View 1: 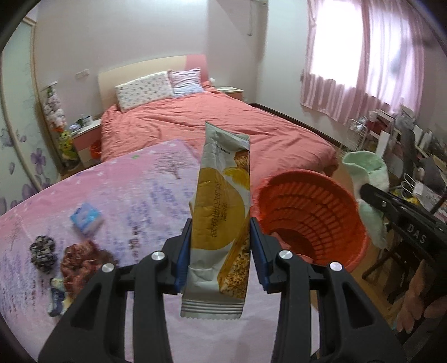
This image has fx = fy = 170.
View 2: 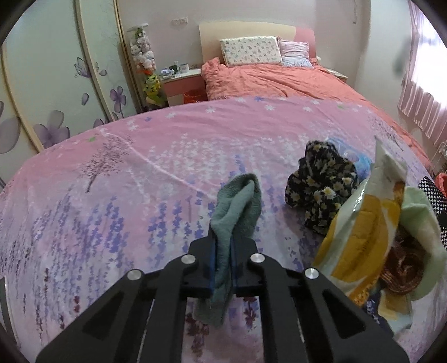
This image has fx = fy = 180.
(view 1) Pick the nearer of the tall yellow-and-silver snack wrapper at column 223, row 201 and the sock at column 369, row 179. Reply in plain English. Weighing the tall yellow-and-silver snack wrapper at column 223, row 201 against the sock at column 369, row 179 for camera distance, the nearer is the tall yellow-and-silver snack wrapper.
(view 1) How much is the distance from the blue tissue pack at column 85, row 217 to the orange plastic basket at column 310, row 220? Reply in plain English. The Euclidean distance from the blue tissue pack at column 85, row 217 to the orange plastic basket at column 310, row 220 measures 570 millimeters.
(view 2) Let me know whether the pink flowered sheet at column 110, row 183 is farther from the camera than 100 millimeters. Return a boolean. true
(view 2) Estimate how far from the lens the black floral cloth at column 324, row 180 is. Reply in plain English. Relative to the camera, the black floral cloth at column 324, row 180 sits at a depth of 122 millimeters.
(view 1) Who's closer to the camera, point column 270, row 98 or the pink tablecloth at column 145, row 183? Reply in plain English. Between point column 270, row 98 and the pink tablecloth at column 145, row 183, the one more in the foreground is the pink tablecloth at column 145, row 183.
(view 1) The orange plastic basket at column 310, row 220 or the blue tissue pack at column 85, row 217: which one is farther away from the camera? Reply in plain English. Of the orange plastic basket at column 310, row 220 and the blue tissue pack at column 85, row 217, the camera is farther from the orange plastic basket.
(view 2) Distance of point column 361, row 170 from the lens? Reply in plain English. The distance between the lens and point column 361, row 170 is 159 millimeters.
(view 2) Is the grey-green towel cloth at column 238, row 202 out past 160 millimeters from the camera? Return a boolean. false
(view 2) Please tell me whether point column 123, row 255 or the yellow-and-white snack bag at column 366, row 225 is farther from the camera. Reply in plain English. Comparing the yellow-and-white snack bag at column 366, row 225 and point column 123, row 255, the more distant object is point column 123, row 255.
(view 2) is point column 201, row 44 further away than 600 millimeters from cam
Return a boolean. true
